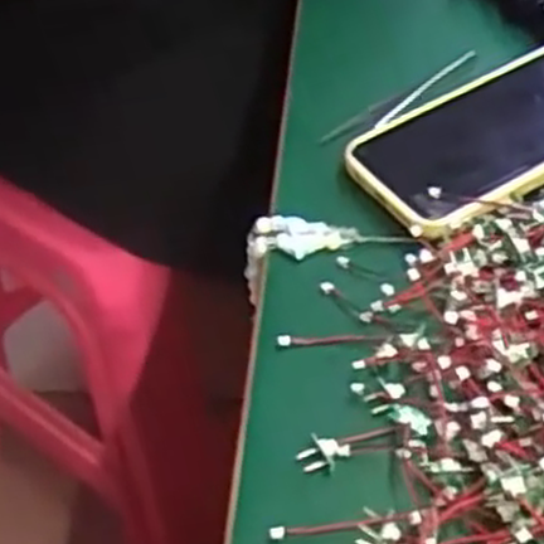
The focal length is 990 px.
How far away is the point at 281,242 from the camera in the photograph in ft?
1.60

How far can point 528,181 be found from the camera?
0.48 meters

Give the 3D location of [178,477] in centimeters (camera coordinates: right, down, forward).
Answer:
(-10.3, 22.7, 109.8)

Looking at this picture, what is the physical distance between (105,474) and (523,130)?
2.428 ft

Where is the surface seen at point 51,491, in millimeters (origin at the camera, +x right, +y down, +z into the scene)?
(-276, 274, 1250)

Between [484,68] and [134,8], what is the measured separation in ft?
1.73

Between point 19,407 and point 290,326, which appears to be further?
point 19,407

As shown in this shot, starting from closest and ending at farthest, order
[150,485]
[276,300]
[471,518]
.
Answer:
1. [471,518]
2. [276,300]
3. [150,485]

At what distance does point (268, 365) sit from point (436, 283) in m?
0.08

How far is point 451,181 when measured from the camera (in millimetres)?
481

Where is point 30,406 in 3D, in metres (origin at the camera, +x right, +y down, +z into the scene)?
(-0.276, 0.153, 1.143)

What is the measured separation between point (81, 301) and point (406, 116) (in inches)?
20.51

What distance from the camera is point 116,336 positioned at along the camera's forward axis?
0.97 meters

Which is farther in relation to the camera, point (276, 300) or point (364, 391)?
point (276, 300)

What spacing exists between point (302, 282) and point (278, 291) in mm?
12

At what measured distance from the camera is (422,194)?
477mm

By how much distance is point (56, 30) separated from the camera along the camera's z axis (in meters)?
1.03

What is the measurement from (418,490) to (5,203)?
660 mm

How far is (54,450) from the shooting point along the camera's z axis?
3.645 ft

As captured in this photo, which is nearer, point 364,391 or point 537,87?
point 364,391

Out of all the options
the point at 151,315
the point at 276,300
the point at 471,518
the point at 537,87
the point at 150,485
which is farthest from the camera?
the point at 150,485

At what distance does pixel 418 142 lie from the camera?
0.51 meters

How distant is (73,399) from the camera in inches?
54.81
